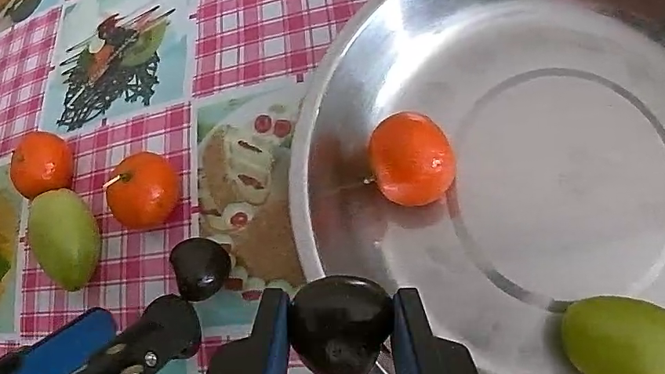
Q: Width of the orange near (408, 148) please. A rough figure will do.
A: 3 centimetres.
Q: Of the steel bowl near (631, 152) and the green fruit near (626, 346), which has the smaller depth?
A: The green fruit.
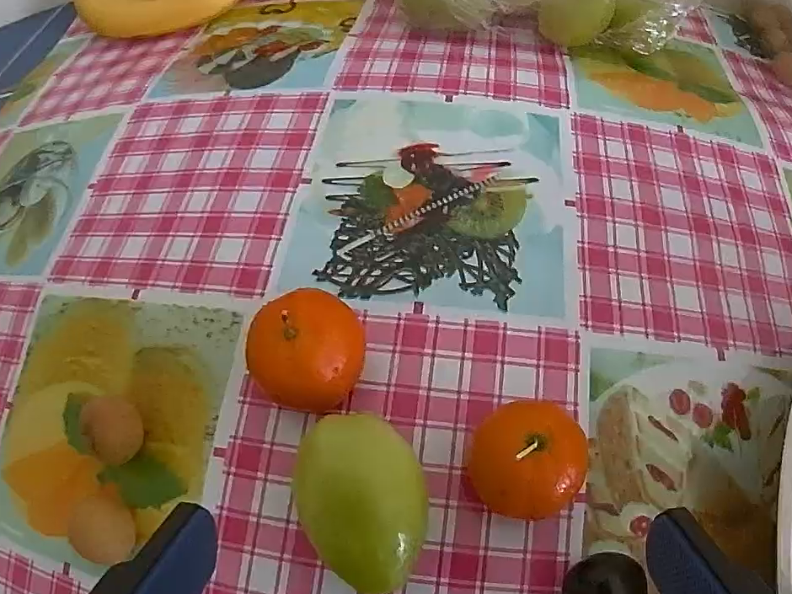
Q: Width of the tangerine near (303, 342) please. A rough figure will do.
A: 4 centimetres.
